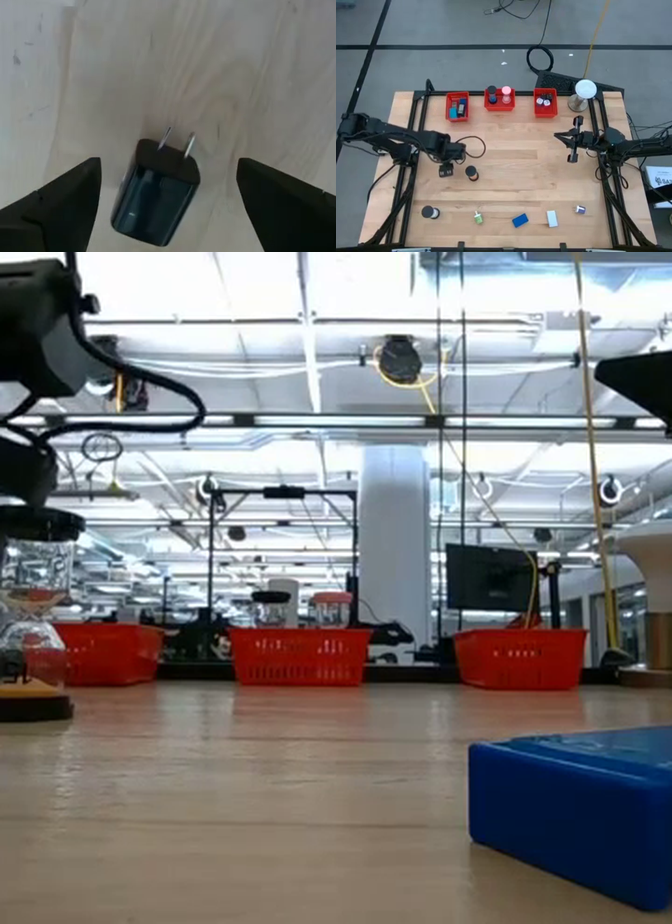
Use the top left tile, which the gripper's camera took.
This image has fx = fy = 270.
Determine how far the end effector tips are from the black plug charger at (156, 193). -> About 0.015 meters.
